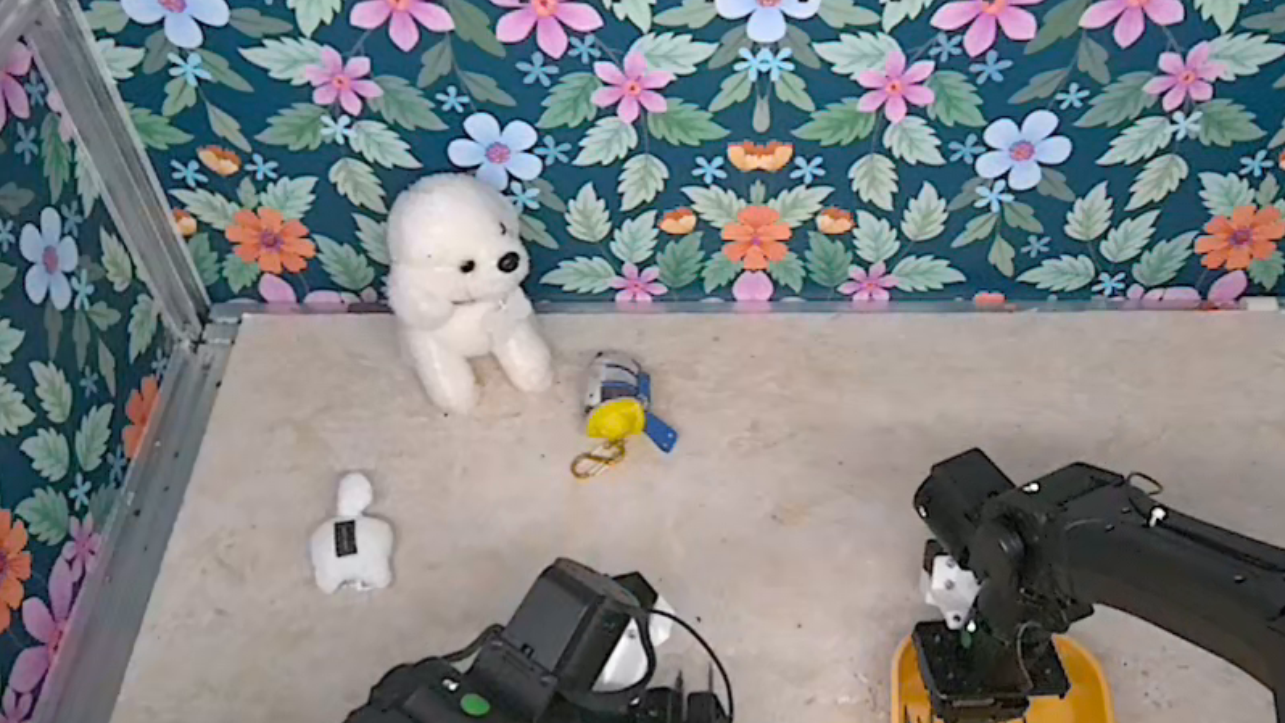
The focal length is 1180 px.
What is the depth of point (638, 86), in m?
1.07
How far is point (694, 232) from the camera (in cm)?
120.1
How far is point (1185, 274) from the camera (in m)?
1.23
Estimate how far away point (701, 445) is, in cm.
112.4
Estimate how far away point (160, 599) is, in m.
1.01
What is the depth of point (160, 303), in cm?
122.7
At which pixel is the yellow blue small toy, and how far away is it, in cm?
(614, 398), 109.9 cm
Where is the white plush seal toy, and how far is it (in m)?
(458, 260), 1.032 m
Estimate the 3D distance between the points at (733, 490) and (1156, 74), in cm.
53.4
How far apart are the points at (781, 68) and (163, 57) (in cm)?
54.6
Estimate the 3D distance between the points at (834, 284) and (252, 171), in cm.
59.4
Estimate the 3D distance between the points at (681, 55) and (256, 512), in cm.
56.4
